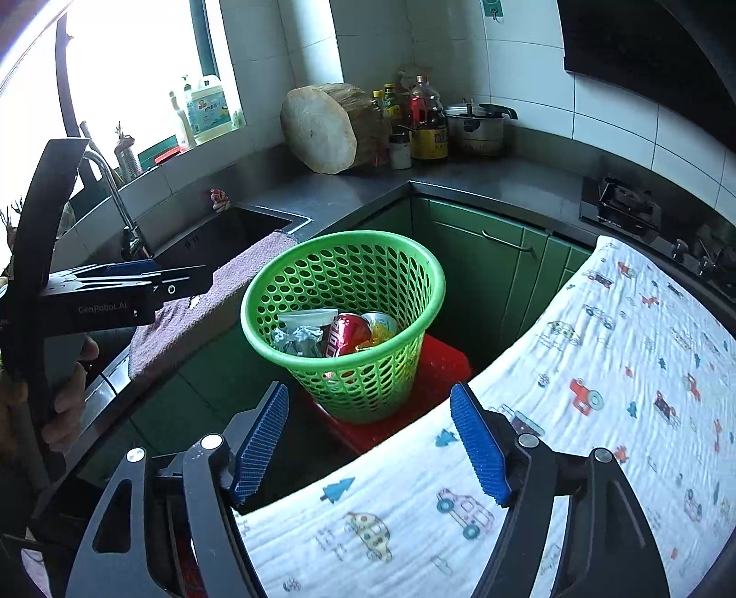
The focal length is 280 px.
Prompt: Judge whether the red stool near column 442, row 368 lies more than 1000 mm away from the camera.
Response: Nope

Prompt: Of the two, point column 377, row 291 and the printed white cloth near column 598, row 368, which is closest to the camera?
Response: printed white cloth near column 598, row 368

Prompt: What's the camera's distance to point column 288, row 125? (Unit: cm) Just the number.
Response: 78.2

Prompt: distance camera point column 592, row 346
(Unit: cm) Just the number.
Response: 24.9

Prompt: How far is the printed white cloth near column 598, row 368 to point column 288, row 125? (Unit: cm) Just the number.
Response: 103.0

